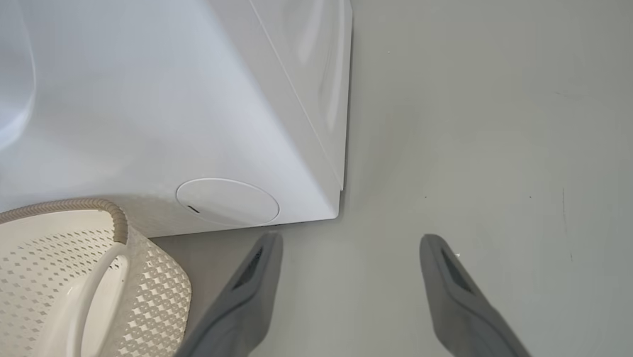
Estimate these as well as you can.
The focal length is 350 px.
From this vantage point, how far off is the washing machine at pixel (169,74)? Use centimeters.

22.5 centimeters

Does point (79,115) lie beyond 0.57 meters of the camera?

no

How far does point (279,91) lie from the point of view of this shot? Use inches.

10.4 inches

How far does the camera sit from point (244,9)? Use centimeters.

22.2 centimeters

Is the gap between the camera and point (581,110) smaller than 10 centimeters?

no

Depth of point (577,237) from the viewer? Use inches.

11.6 inches

